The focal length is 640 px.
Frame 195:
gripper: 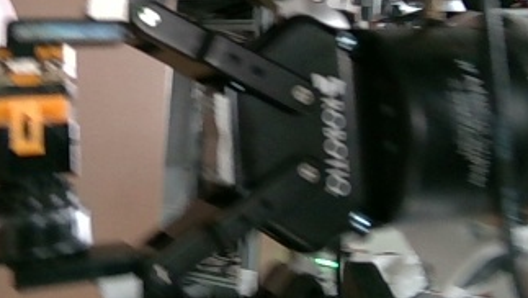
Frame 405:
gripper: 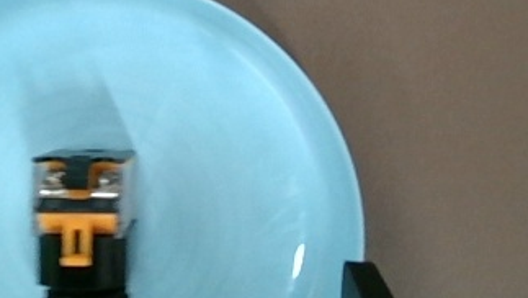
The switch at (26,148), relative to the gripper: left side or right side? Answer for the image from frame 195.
left
